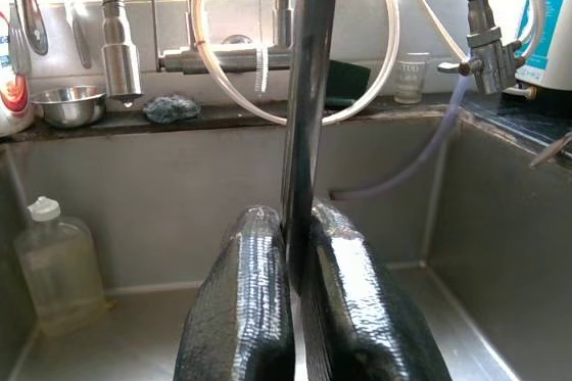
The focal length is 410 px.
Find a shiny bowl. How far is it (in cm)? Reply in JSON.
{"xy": [75, 106], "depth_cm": 45.2}
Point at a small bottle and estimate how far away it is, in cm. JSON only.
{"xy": [54, 249], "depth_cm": 44.9}
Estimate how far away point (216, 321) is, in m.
0.060
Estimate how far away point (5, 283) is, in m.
0.429
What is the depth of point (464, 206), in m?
0.476
